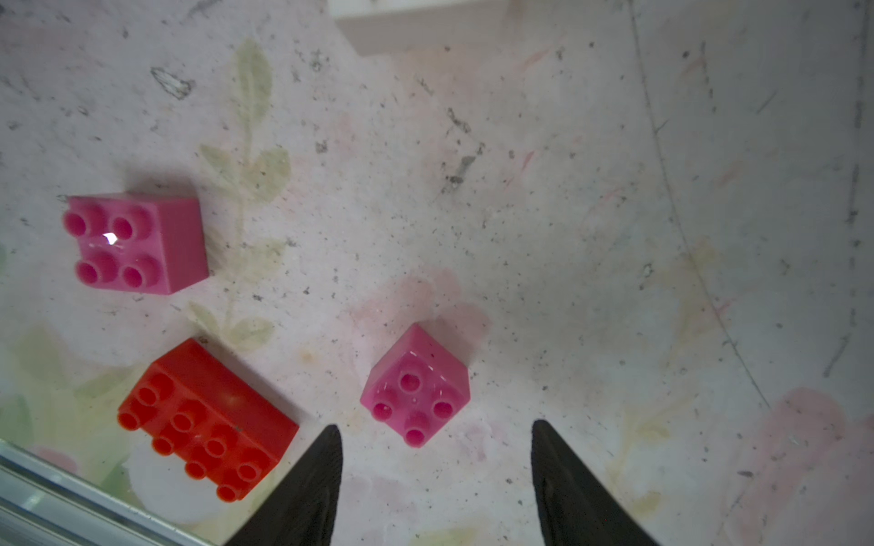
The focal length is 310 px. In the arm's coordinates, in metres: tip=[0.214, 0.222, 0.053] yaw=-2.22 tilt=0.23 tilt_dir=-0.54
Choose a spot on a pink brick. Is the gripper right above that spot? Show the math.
Pink brick: at (415, 383)
Where the gripper would land: (436, 399)
Gap right in the picture ≈ -0.008 m
Gap up in the picture ≈ 0.005 m
Picture right, in the arm's axes = (cos(yaw), sin(yaw)) = (cos(-2.22), sin(-2.22)) = (-0.605, -0.797)
Picture up, in the arm's axes = (-sin(yaw), cos(yaw)) = (0.797, -0.605)
Move = gap right × picture right + gap up × picture up = -0.008 × (-0.605, -0.797) + 0.005 × (0.797, -0.605) = (0.009, 0.003) m
Goal = tip + move = (0.214, 0.222) + (0.009, 0.003) = (0.223, 0.225) m
Distance to move = √(0.009² + 0.003²) = 0.009 m
Lined up (within 0.02 m)? 0.009 < 0.02, so yes
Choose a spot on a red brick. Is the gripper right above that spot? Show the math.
Red brick: at (208, 422)
Where the gripper would land: (436, 399)
Gap right in the picture ≈ -0.095 m
Gap up in the picture ≈ -0.017 m
Picture right, in the arm's axes = (cos(yaw), sin(yaw)) = (cos(-2.22), sin(-2.22)) = (-0.605, -0.797)
Picture up, in the arm's axes = (-sin(yaw), cos(yaw)) = (0.797, -0.605)
Move = gap right × picture right + gap up × picture up = -0.095 × (-0.605, -0.797) + (-0.017) × (0.797, -0.605) = (0.044, 0.086) m
Goal = tip + move = (0.214, 0.222) + (0.044, 0.086) = (0.258, 0.308) m
Distance to move = √(0.044² + 0.086²) = 0.097 m
Lined up (within 0.02 m)? 0.097 ≥ 0.02, so no
